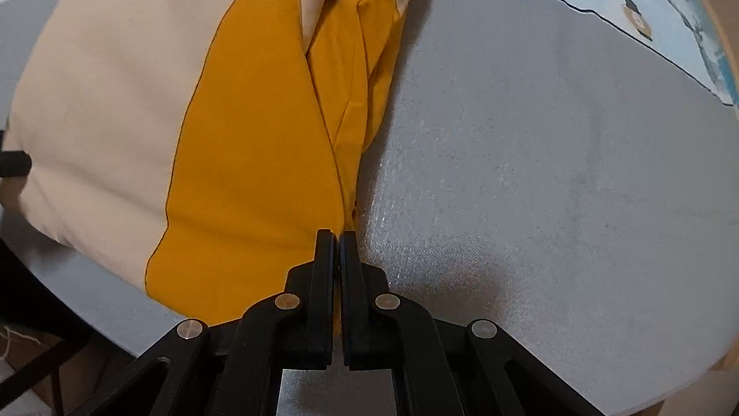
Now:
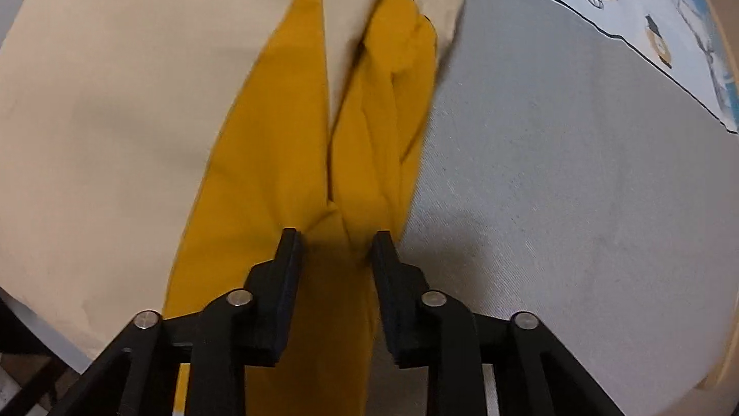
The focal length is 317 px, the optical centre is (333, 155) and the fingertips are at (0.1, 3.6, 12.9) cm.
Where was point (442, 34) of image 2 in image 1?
out of view
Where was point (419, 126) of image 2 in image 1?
[384, 52]
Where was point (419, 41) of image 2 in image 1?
out of view
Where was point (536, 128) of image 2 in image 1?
[504, 82]
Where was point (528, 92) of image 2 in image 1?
[495, 53]
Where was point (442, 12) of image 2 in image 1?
out of view
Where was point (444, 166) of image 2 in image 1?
[417, 111]
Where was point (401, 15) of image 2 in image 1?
out of view
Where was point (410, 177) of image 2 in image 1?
[381, 99]
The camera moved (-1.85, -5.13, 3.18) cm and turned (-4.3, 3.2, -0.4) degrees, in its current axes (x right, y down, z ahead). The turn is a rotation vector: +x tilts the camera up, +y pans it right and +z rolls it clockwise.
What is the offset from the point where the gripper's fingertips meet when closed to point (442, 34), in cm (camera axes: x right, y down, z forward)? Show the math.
In image 1: out of view, so can't triangulate
Estimated depth ≈ 14.5 cm
Right of the camera ≈ 5.5 cm
Down from the camera ≈ -6.1 cm
From the fingertips = (right, down, depth) - fingertips = (5.5, -6.1, 14.5) - (0.1, 3.6, 12.9) = (5.4, -9.7, 1.6) cm
Would the fingertips close on that exact spot? no
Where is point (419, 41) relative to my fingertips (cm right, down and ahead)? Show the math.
In image 1: out of view, so can't triangulate
Estimated depth ≈ 13.4 cm
Right of the camera ≈ 3.9 cm
Down from the camera ≈ -5.2 cm
From the fingertips = (right, down, depth) - fingertips = (3.9, -5.2, 13.4) - (0.1, 3.6, 12.9) = (3.8, -8.8, 0.5) cm
Would the fingertips close on that exact spot? no
